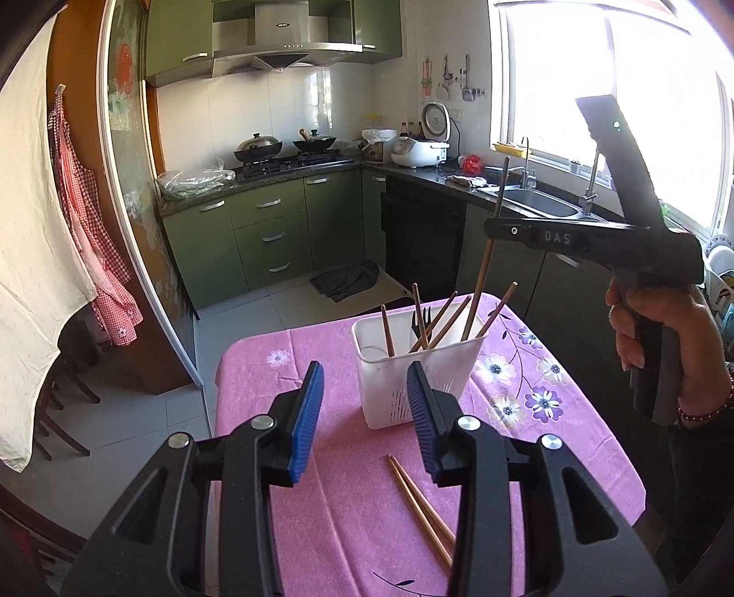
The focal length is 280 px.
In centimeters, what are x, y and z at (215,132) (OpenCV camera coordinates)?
(-104.9, -118.5, 152.7)

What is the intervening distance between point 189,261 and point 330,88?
1663 millimetres

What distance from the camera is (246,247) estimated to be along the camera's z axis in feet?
5.291

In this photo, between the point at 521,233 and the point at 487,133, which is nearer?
the point at 521,233

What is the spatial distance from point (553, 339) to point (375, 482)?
36.31 inches

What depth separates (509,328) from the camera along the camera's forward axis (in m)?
0.513

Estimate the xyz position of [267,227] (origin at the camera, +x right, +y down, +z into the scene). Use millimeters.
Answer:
(-591, -446, 1610)

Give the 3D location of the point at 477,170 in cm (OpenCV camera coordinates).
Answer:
(63.0, -72.5, 136.0)

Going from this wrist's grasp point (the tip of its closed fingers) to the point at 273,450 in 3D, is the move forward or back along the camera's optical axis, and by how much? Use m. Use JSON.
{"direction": "back", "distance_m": 0.059}

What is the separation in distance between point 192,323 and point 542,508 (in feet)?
6.225

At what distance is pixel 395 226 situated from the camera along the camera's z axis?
1569 mm

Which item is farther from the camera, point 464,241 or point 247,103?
point 247,103

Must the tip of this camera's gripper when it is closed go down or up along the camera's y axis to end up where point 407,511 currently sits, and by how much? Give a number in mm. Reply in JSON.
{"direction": "down", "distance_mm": 216}

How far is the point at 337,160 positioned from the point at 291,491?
1849 millimetres

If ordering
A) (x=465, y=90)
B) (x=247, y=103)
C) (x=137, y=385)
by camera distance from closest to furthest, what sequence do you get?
(x=137, y=385) < (x=465, y=90) < (x=247, y=103)

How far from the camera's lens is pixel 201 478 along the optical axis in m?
0.061

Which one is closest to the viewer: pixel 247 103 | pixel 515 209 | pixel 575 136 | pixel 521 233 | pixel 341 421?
pixel 521 233

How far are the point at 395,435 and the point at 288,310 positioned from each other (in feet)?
4.916

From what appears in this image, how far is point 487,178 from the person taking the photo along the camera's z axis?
123.8 centimetres

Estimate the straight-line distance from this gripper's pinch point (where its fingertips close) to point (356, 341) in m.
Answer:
0.154

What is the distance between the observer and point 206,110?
1.404 metres

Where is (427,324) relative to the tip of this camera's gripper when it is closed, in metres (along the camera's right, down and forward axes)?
(0.075, -0.007, 0.197)

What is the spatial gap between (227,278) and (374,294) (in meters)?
0.966

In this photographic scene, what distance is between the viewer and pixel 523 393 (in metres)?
0.389

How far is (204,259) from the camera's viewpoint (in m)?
1.499

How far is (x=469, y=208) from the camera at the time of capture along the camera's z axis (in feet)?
3.529
